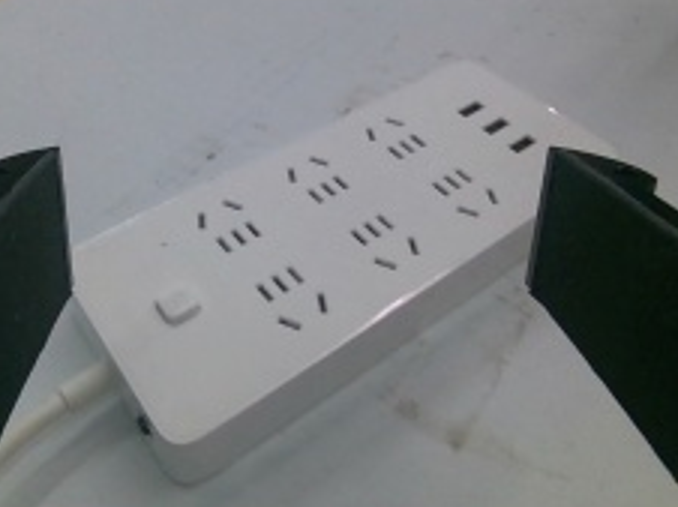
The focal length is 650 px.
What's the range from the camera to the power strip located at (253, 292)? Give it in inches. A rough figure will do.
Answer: 9
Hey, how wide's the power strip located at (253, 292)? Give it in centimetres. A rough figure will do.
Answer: 9
